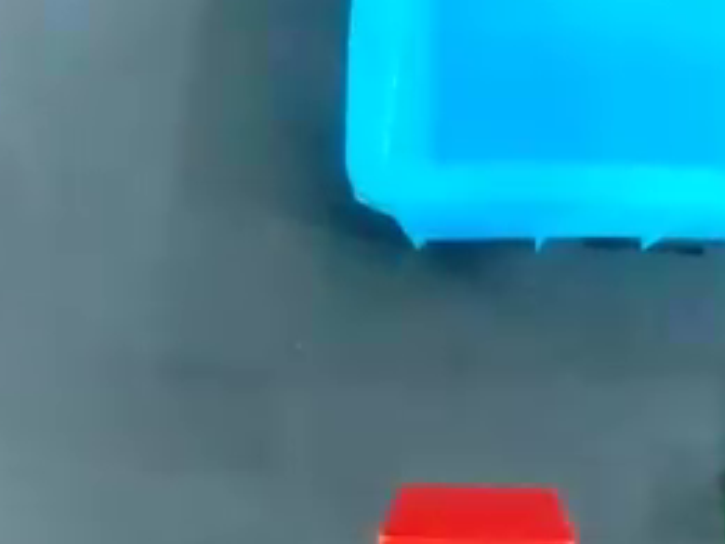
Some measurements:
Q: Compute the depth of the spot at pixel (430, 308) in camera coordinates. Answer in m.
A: Roughly 0.18 metres from the viewpoint.
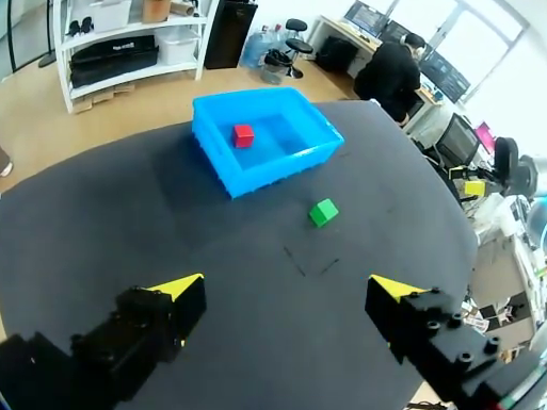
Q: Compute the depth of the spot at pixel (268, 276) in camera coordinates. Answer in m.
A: Roughly 0.29 metres from the viewpoint.
